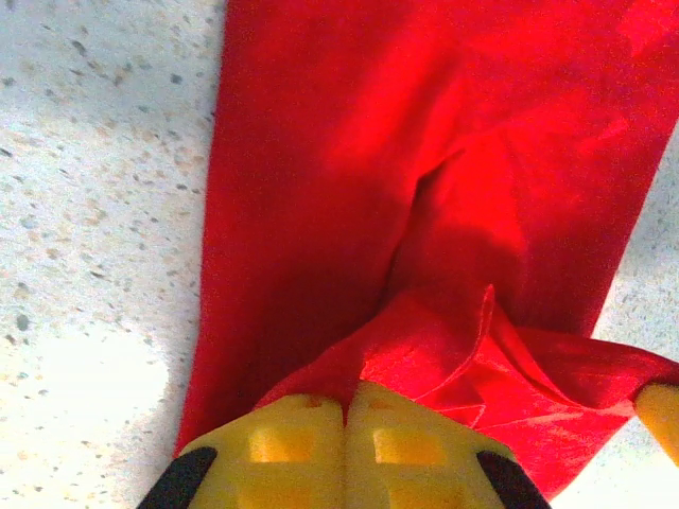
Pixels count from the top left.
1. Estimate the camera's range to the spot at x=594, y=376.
0.172 m
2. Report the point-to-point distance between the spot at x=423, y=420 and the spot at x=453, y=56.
0.135 m
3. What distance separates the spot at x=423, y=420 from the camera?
0.072 m
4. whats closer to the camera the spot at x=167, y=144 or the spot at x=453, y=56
The spot at x=167, y=144
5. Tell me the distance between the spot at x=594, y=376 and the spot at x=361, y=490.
0.158 m
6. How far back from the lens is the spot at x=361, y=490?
0.056 m
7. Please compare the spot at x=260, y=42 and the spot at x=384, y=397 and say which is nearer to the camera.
The spot at x=384, y=397
